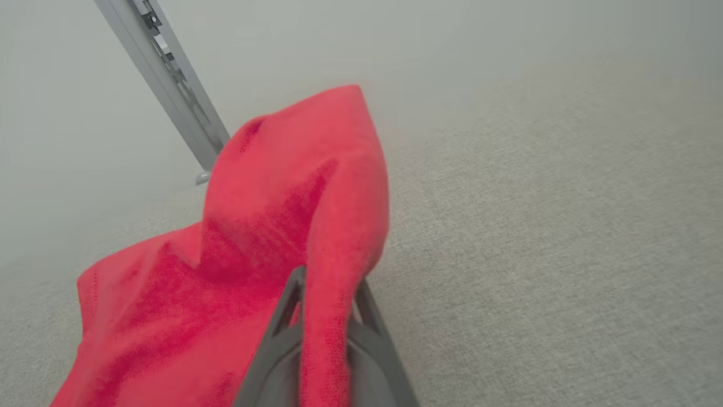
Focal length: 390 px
Query: Let me know the depth of the spot at (77,216).
Result: 66.9 cm
Query: Which sits further from the lens, the spot at (604,154) or the spot at (445,279)?
Result: the spot at (604,154)
Query: Can you see whether the spot at (56,296) or the spot at (25,360) is farther from the camera?
Result: the spot at (56,296)
Query: Which is closest to the camera between the spot at (389,300) and the spot at (413,227)?
Result: the spot at (389,300)
Query: How long would a straight line from the spot at (445,279) to the spot at (604,154) be?
Result: 13.5 cm
